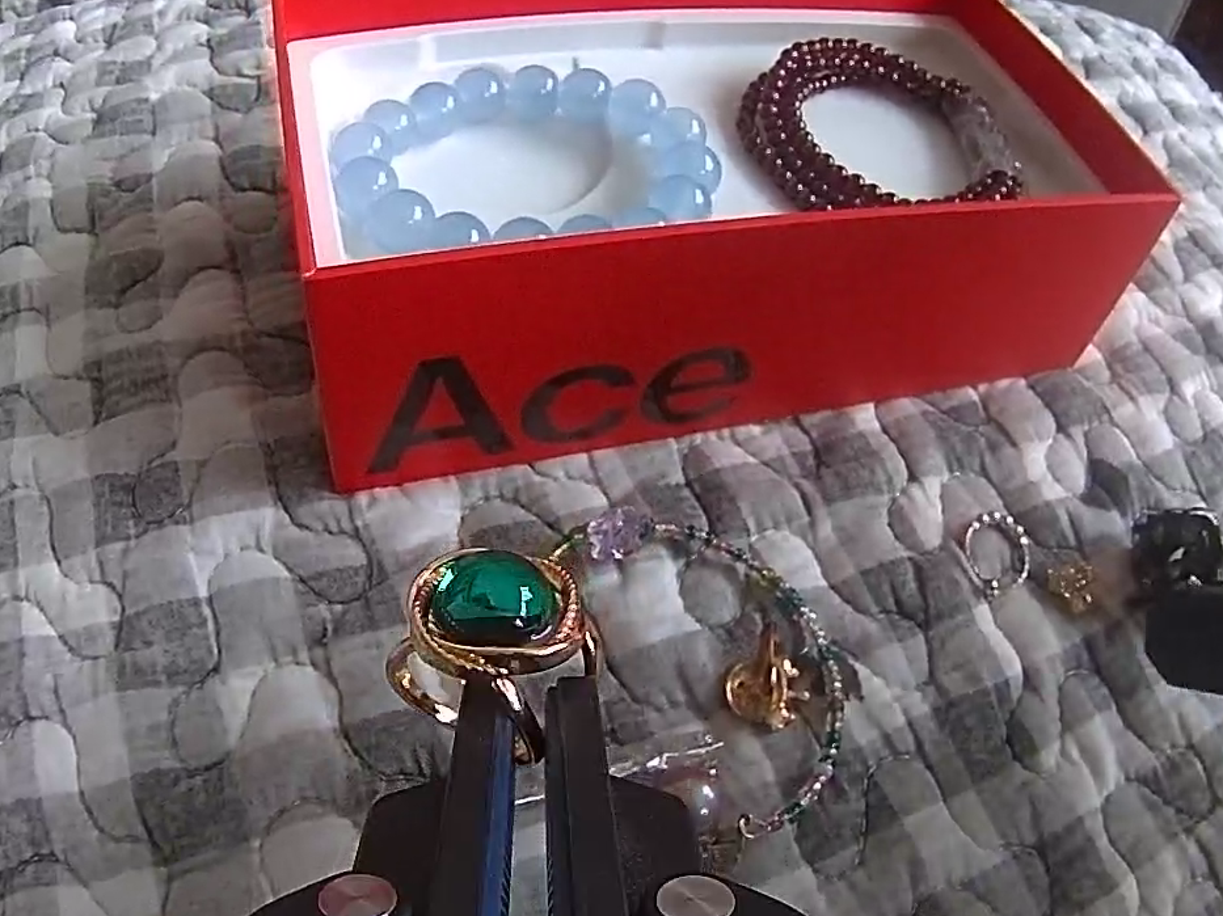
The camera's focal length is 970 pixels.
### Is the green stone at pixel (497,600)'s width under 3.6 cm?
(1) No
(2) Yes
2

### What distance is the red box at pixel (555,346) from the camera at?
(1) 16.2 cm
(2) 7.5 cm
1

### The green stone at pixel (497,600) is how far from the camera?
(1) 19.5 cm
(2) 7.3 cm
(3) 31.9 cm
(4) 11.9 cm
4

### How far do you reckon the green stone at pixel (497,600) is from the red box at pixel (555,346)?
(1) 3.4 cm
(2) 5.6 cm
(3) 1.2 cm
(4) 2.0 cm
2

